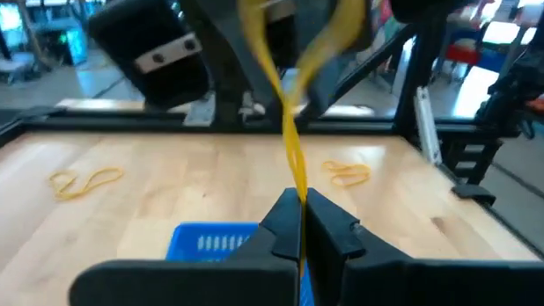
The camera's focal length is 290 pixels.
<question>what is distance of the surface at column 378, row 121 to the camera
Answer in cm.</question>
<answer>61.6</answer>
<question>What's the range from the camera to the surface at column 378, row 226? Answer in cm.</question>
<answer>34.8</answer>
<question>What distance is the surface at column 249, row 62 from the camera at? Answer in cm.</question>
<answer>10.0</answer>
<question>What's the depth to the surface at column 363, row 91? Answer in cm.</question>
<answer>365.1</answer>
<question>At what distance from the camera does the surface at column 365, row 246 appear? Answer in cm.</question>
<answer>6.3</answer>
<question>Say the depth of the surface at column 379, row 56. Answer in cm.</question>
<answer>51.3</answer>
